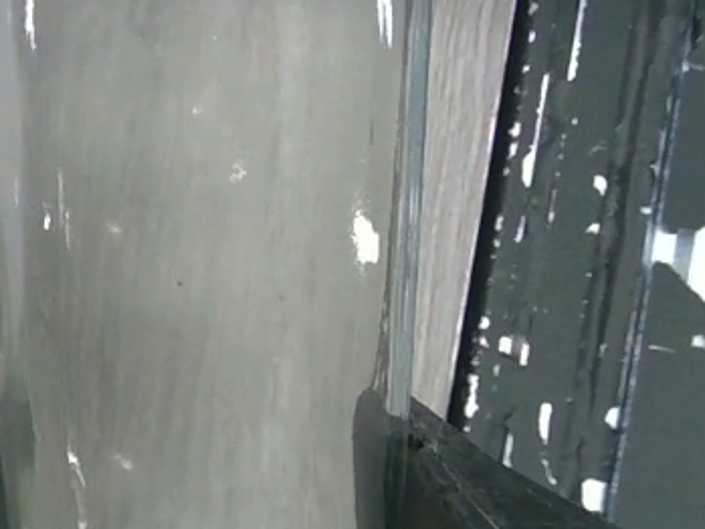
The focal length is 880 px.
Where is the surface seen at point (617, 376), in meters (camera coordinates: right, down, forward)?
(0.095, 0.042, 0.338)

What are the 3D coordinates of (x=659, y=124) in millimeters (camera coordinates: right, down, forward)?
(110, -51, 344)

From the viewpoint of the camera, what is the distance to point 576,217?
1.097ft

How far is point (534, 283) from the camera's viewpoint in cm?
32.9

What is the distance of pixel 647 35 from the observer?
34.4 centimetres

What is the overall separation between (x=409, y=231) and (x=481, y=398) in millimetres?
67

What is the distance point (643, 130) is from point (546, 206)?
4.7cm

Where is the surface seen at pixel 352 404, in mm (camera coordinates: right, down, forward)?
(0, 19, 120)

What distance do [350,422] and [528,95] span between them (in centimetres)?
23.4

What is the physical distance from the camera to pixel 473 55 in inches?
12.73

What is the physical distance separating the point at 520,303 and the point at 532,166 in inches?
1.95

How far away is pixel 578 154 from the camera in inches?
13.19

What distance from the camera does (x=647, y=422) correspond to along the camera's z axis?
1.117 ft

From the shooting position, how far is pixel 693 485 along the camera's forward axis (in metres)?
0.346

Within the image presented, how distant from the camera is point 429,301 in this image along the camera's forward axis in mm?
317

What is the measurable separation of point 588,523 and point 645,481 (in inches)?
10.62

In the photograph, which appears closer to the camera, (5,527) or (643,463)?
(5,527)

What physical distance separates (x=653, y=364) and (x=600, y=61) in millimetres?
112

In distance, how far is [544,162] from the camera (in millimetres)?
332
